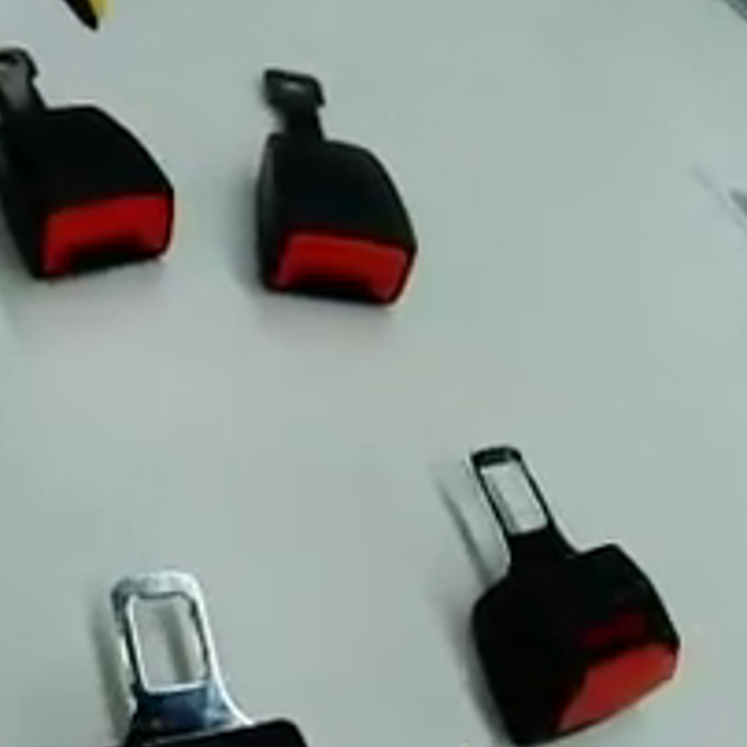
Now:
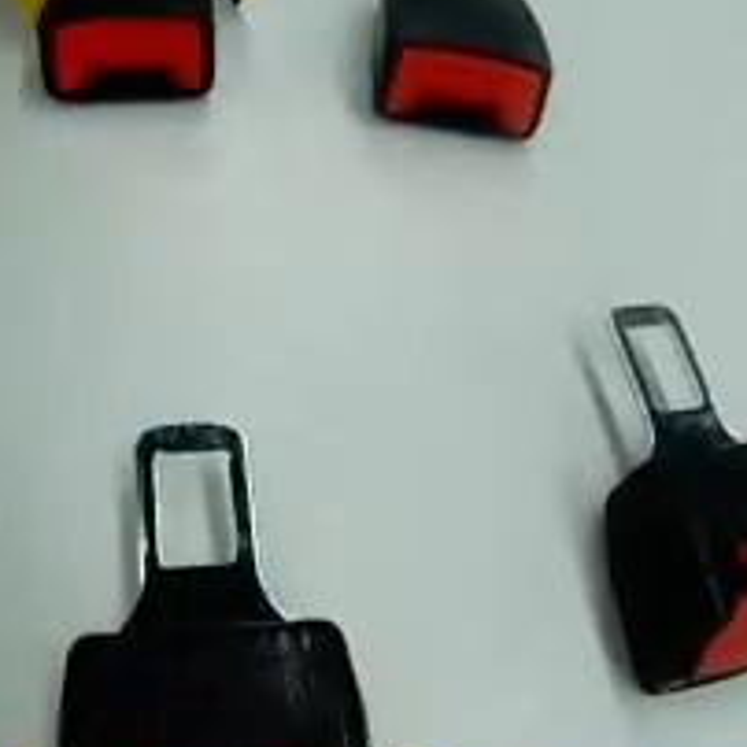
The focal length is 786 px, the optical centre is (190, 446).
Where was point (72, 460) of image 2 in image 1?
[38, 597]
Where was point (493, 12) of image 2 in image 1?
[363, 191]
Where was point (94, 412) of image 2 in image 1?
[52, 555]
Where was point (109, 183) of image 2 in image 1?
[38, 343]
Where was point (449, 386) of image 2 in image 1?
[339, 521]
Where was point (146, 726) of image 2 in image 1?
out of view
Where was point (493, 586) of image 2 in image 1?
[389, 680]
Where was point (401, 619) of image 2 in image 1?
[321, 712]
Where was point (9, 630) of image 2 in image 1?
out of view
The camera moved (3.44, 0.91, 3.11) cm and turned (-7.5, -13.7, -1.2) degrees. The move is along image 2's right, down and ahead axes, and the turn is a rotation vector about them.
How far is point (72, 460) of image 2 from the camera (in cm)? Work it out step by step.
Same point in image 1: (38, 597)
Lens distortion: small
Corrected for the turn = (38, 597) rotated by (7.5, 13.7, 1.2) degrees = (227, 489)
Parallax in x = 227 − 72 = 155 px
Pixels from centre = 227 − 190 = 37 px
Depth = (focal length × move right − pixels from centre × move ahead) ÷ parallax = (786 × 3.44 − 37 × 3.11) ÷ 155 = (2703.84 − 115.07) ÷ 155 = 2588.77 ÷ 155 = 16.7 cm
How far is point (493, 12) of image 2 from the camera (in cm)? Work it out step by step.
Same point in image 1: (363, 191)
Lens distortion: too large to triangulate
Depth by eye ≈ 20.2 cm
